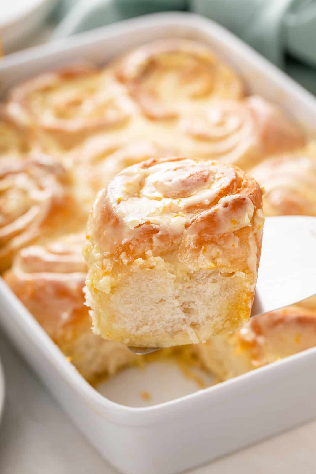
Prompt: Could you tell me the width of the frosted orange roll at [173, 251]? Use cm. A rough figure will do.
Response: 8

